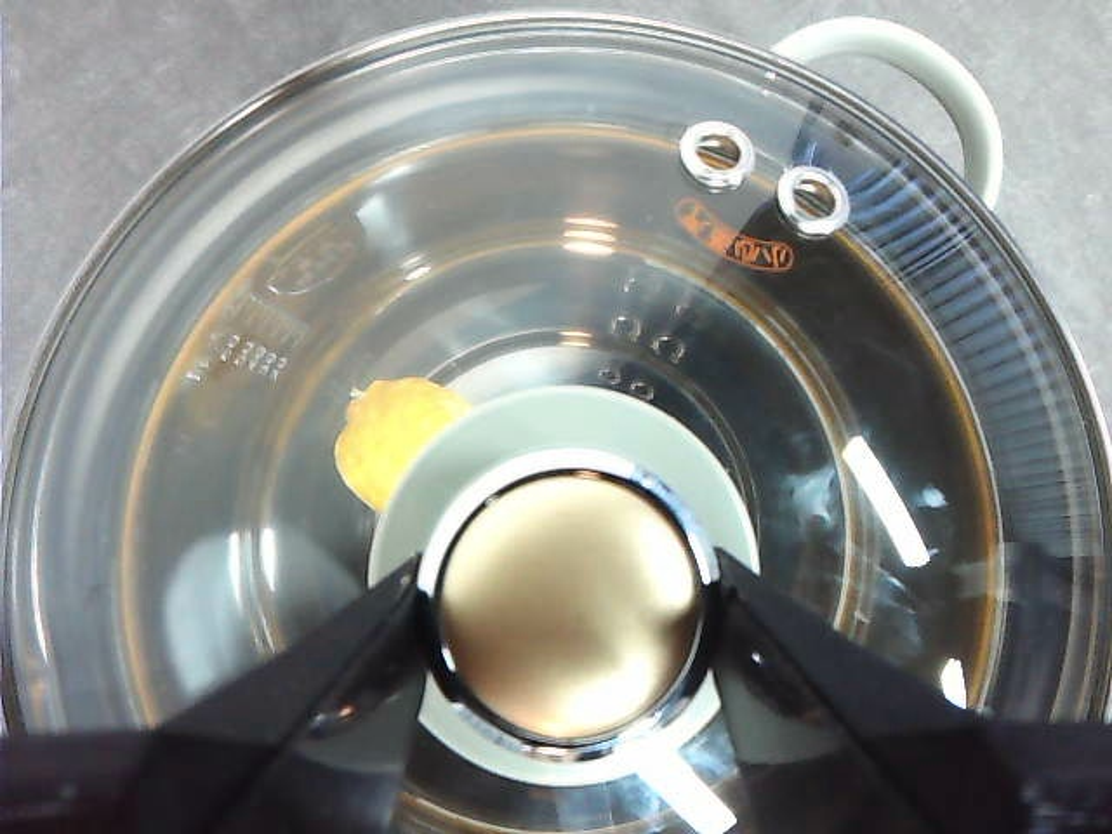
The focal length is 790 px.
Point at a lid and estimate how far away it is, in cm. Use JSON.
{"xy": [859, 430], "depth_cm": 20.8}
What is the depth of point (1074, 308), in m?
0.320
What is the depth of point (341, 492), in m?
0.221
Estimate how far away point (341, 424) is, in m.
0.217
